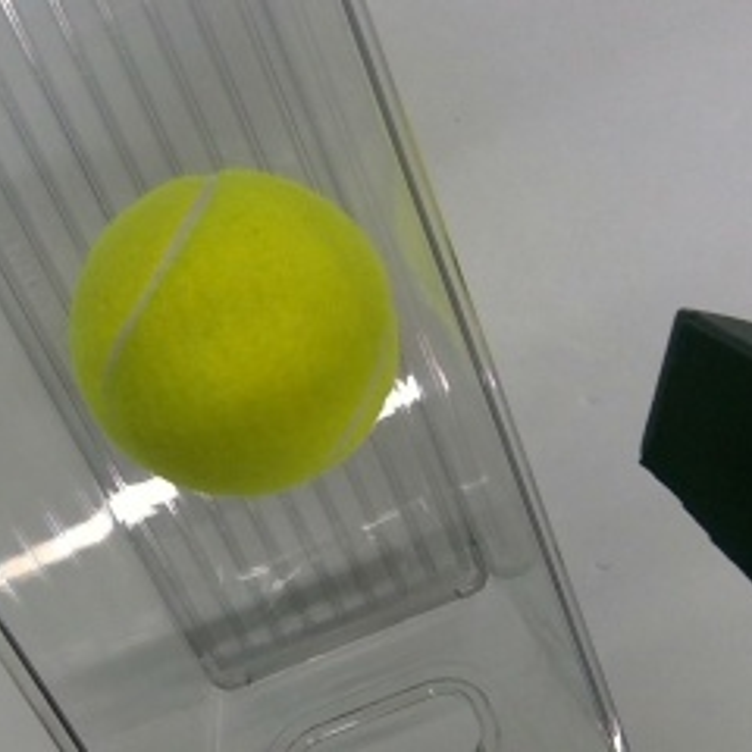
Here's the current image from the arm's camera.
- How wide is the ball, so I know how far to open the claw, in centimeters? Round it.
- 6 centimetres
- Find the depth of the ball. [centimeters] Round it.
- 11 centimetres
